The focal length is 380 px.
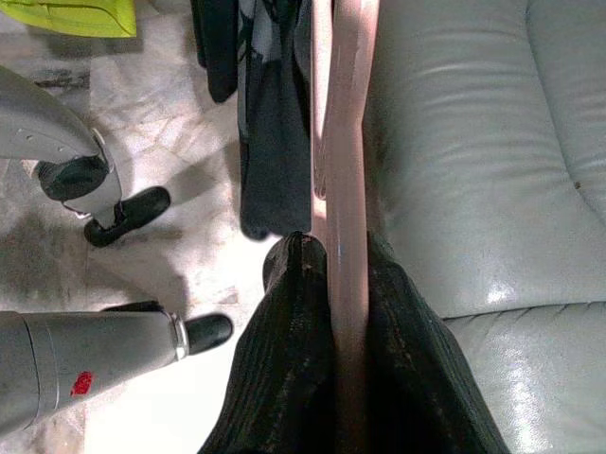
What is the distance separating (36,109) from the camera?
39.2 centimetres

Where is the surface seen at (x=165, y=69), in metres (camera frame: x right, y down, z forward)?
(-0.328, -0.373, 0.916)

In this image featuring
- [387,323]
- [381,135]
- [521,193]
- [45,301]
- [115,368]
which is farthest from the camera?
[45,301]

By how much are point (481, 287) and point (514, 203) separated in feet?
0.352

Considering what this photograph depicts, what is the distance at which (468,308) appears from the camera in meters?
0.429

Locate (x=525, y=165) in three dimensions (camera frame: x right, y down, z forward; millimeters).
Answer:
(272, -73, 463)

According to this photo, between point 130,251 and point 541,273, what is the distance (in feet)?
2.347

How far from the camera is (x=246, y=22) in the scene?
312 mm

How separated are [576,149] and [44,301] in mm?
940

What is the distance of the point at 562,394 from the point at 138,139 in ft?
2.835

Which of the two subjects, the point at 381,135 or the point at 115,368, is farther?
the point at 381,135

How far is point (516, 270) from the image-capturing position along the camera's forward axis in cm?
42.3

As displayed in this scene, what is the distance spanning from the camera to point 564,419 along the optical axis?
38.1 centimetres

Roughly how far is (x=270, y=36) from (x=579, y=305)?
0.427 metres

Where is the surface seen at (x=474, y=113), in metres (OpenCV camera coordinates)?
(0.218, -0.139, 0.479)

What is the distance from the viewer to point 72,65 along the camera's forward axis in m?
0.907

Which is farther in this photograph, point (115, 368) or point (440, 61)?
point (440, 61)

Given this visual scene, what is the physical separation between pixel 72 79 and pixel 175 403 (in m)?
0.761

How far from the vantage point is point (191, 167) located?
0.840 metres

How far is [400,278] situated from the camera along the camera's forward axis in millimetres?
69

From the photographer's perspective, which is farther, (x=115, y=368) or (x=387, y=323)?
(x=115, y=368)

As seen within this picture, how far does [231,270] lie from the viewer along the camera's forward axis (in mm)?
777

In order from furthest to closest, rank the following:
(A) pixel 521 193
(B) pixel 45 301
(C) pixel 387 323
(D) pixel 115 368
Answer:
(B) pixel 45 301 → (A) pixel 521 193 → (D) pixel 115 368 → (C) pixel 387 323
